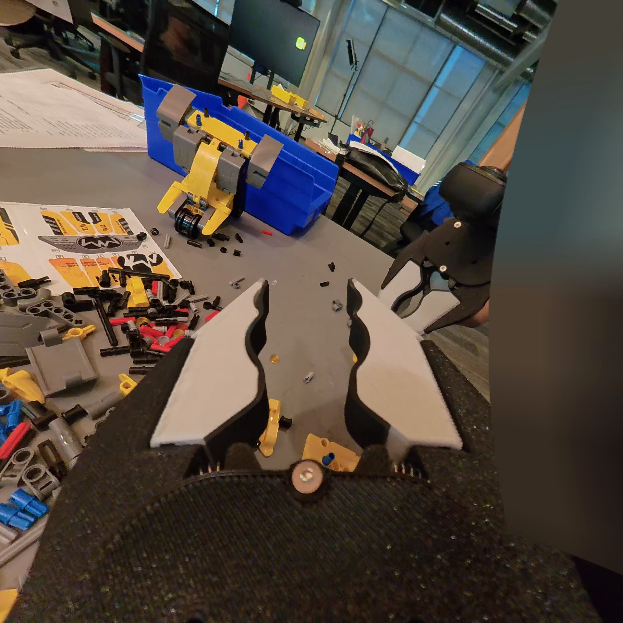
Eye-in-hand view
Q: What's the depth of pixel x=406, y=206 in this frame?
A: That's 1.538 m.
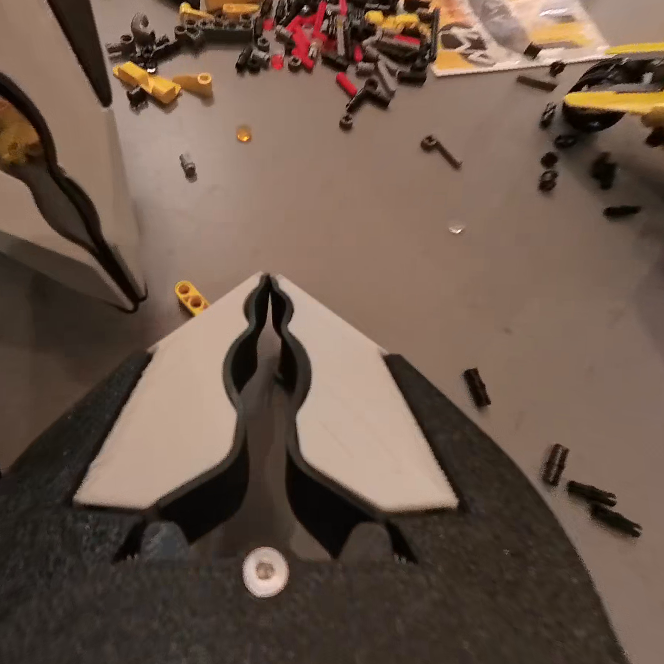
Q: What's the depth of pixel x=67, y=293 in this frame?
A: That's 0.157 m.
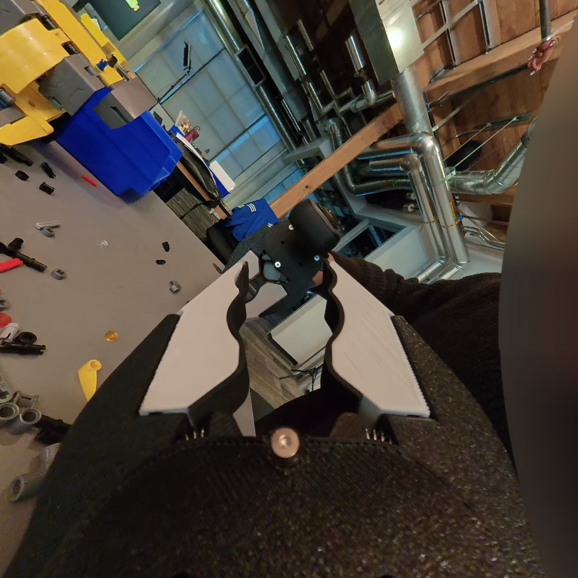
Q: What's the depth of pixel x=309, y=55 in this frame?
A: That's 3.648 m.
